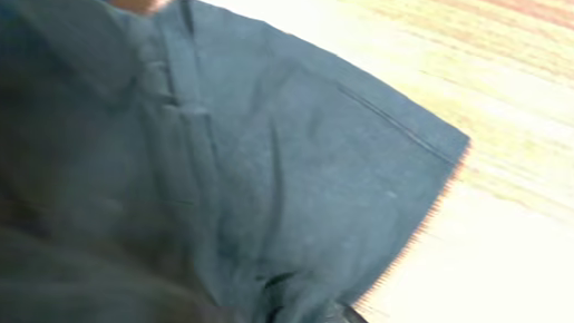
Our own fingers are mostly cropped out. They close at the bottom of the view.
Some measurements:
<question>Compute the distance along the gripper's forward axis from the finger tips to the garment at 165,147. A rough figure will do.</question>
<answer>About 7 in.</answer>
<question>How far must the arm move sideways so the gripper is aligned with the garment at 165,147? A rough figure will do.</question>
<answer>3 in left.</answer>
